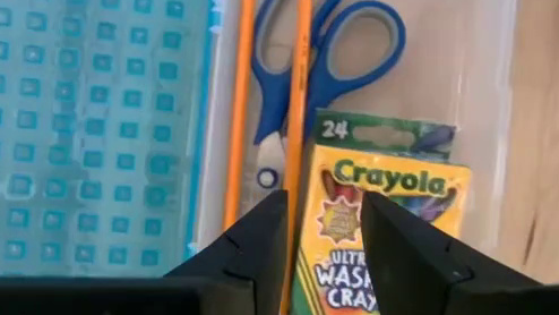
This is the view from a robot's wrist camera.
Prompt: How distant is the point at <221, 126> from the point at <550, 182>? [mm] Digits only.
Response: 180

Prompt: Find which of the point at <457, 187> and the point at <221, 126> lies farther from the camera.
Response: point at <221, 126>

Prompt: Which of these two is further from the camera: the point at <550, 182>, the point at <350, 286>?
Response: point at <550, 182>

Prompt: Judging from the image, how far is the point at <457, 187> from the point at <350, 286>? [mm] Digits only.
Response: 66

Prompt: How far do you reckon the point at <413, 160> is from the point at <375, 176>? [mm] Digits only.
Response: 19

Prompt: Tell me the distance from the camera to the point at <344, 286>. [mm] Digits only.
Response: 167

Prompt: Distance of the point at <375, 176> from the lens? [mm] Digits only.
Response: 163

